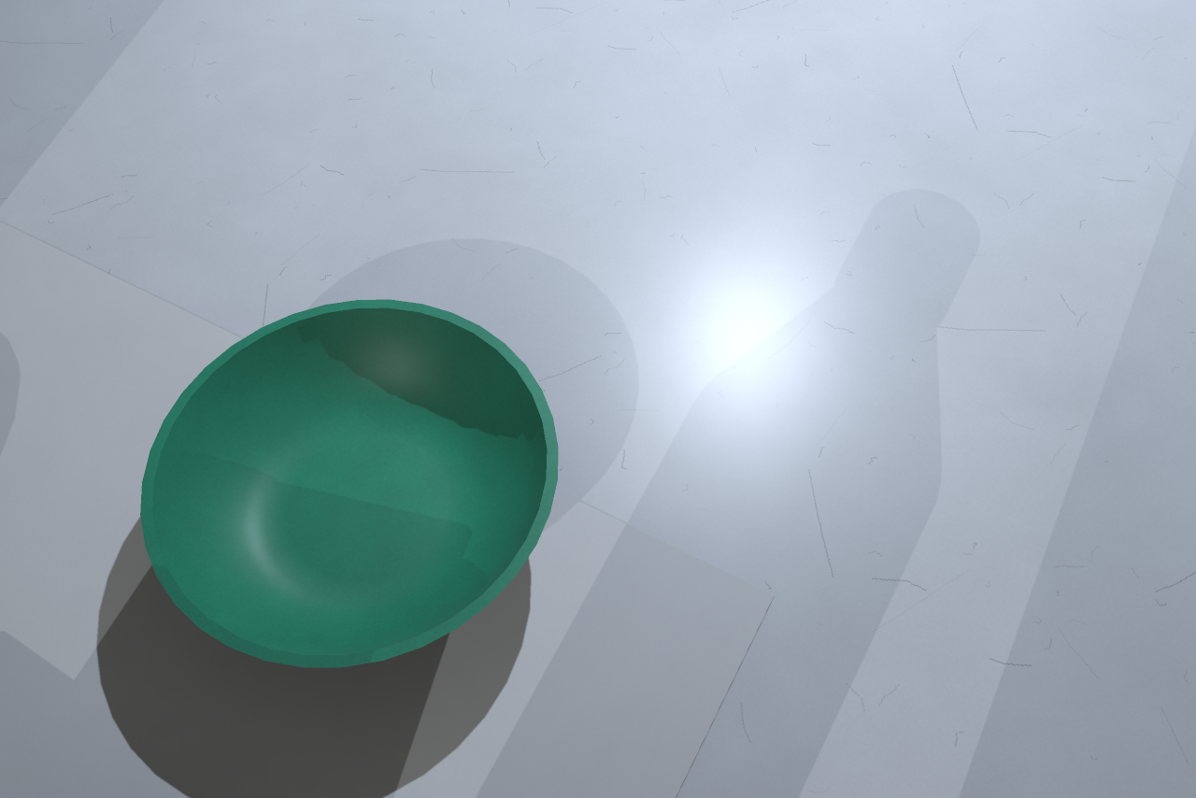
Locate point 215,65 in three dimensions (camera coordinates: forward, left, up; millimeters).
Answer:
(408, 141, 123)

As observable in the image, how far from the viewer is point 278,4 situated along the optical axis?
42.6 centimetres

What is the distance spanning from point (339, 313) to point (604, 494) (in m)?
0.09

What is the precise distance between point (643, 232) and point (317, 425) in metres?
0.12

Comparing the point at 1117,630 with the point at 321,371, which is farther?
the point at 321,371

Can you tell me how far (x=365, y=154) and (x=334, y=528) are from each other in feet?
0.47

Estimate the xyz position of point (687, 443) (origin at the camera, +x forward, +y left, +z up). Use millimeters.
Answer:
(320, -26, -13)

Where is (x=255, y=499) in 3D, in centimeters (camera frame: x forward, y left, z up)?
(30.6, 9.5, -2.8)

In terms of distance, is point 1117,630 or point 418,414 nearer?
point 1117,630

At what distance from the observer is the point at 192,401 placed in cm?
29.9

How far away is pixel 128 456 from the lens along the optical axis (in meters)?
0.32

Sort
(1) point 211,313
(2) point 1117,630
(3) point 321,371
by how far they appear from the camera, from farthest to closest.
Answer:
1. (1) point 211,313
2. (3) point 321,371
3. (2) point 1117,630

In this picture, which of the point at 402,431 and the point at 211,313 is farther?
the point at 211,313

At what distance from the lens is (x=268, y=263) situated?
1.175 ft

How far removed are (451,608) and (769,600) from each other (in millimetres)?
84

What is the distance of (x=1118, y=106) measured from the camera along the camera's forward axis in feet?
1.27

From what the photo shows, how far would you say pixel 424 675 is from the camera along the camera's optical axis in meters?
0.28

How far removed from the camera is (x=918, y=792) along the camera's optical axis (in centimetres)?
26.7

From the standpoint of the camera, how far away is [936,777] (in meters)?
0.27

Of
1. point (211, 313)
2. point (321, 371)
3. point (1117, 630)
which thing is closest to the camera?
point (1117, 630)

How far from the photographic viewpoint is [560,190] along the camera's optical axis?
1.223ft

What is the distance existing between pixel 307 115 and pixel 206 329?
96 millimetres

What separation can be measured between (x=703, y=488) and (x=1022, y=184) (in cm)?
16.0
